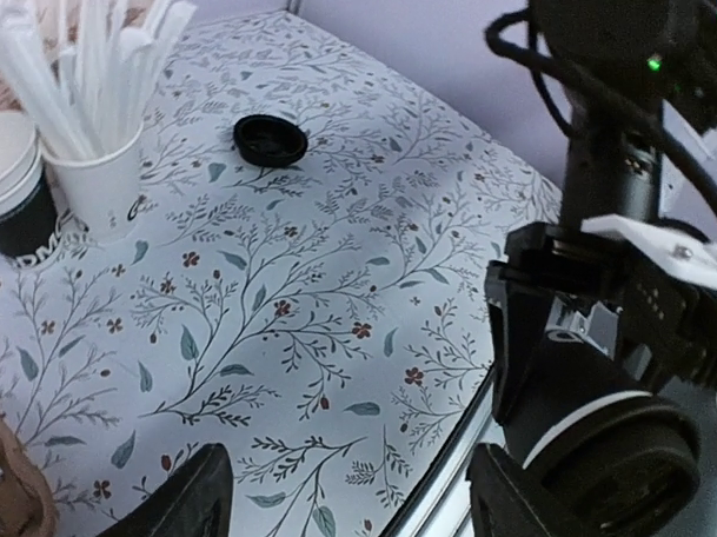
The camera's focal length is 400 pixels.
The camera's distance to point <236, 24> comes out to 64 cm.
As far as I can tell, point <254, 103> is 51 cm from the camera.
Straight-line distance, point <167, 455> to point <569, 448>: 26 cm.
As the crow flies, point <503, 409> to point <25, 371> is 34 cm.
From the camera's viewpoint, the farther of point <569, 448> and point <503, 409> is point <503, 409>.
